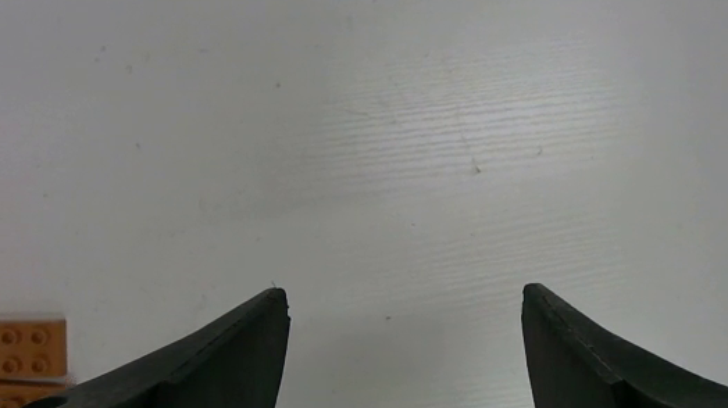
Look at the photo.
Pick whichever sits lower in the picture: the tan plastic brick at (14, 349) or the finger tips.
In the picture, the tan plastic brick at (14, 349) appears lower than the finger tips.
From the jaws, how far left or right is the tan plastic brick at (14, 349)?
0.223 metres left, roughly.
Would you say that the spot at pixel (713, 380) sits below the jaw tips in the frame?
Yes.
